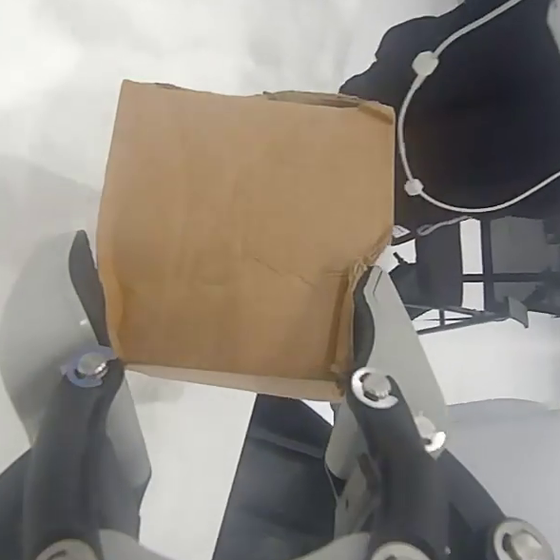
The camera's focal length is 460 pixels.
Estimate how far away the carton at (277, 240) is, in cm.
12.8
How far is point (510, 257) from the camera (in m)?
1.746
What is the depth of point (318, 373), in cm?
11.7
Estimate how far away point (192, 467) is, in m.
0.234
